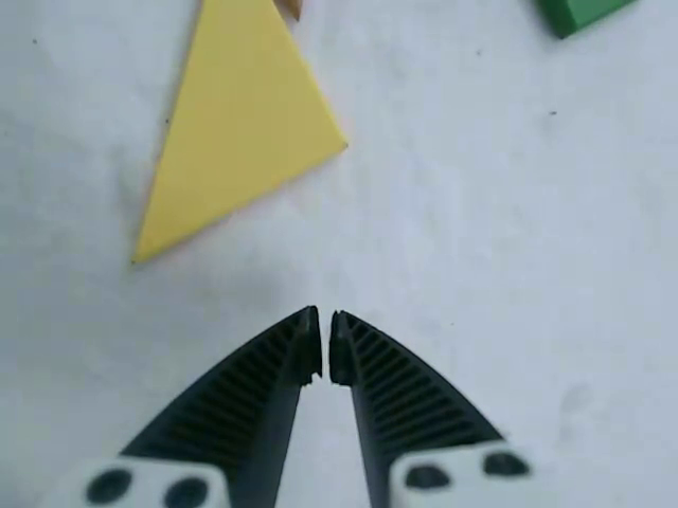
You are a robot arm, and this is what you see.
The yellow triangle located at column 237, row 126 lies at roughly 147 mm from the camera.
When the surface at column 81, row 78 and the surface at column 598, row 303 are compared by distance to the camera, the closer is the surface at column 81, row 78.
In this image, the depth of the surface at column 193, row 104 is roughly 144 mm.
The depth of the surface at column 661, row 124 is 170 mm.
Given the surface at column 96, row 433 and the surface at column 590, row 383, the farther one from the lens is the surface at column 590, row 383.
